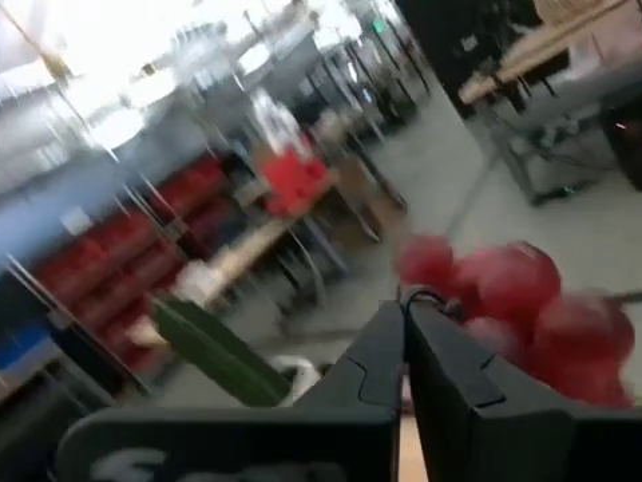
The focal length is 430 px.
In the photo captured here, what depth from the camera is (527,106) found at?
2360 mm

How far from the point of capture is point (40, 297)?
3991 millimetres

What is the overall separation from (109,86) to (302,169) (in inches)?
102.57

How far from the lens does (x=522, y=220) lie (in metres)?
2.586

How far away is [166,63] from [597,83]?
13.544ft

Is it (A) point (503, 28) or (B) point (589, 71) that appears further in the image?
(A) point (503, 28)

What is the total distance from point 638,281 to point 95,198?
447.2cm

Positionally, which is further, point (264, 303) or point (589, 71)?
point (264, 303)

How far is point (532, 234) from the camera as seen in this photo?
7.803ft

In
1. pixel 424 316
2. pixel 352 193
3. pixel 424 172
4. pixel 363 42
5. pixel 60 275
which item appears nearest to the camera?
pixel 424 316

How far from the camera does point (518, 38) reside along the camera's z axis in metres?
2.418

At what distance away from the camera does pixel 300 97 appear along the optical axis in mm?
5086

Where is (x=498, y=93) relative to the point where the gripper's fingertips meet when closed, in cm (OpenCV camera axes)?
(98.6, -85.7, 225.9)

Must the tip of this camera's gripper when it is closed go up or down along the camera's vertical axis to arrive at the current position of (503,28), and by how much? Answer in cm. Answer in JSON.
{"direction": "up", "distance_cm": 124.5}

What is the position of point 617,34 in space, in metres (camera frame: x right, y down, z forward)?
(1.519, -1.061, 2.077)

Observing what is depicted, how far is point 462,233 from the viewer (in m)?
2.935

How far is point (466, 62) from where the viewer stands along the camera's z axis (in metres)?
2.536

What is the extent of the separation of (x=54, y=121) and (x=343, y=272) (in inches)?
124.25

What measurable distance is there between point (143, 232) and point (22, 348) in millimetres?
1403

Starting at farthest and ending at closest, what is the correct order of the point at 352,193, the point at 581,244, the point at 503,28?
1. the point at 352,193
2. the point at 503,28
3. the point at 581,244

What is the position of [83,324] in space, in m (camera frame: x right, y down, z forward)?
(-2.109, 0.749, 4.039)

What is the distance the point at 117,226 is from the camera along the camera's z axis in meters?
4.404

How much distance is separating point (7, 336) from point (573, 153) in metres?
4.594

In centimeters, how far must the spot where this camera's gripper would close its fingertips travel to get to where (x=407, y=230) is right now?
356.4

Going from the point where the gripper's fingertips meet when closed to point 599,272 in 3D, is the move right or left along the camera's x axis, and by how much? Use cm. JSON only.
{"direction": "right", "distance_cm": 122.4}

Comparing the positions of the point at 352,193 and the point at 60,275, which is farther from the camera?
the point at 60,275

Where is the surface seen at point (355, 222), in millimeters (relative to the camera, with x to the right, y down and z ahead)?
(309, -157, 3792)
